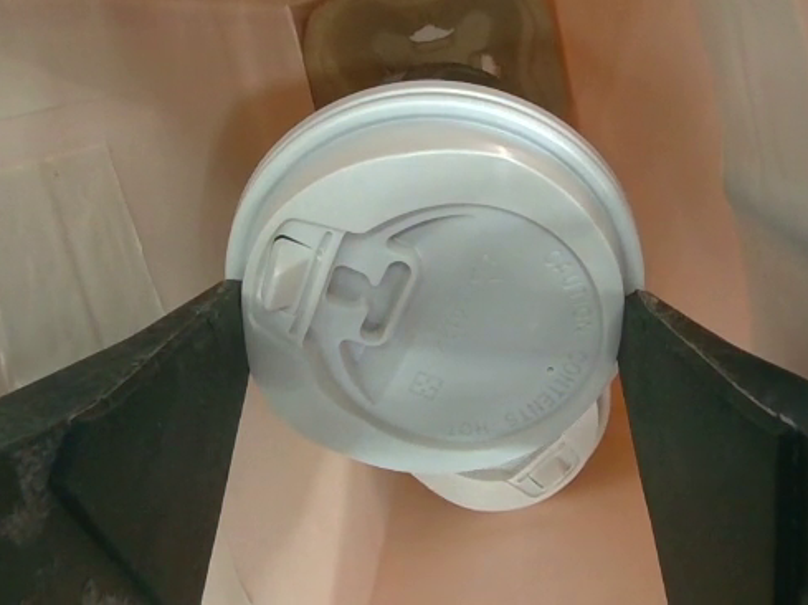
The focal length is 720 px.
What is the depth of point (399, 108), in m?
0.14
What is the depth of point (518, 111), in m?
0.14
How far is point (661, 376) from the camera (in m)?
0.12
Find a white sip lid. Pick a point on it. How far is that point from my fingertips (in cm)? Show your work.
Where the fingertips would meet: at (434, 304), depth ≈ 14.9 cm
White sip lid: at (435, 262), depth ≈ 13.7 cm
Forward = object depth − fingertip depth = 13.7 − 14.9 = -1.2 cm
Right of the fingertips ≈ 0.0 cm
Down from the fingertips ≈ -0.9 cm
Distance = √(forward² + right² + down²) = √((-1.2)² + 0.0² + (-0.9)²) = 1.5 cm
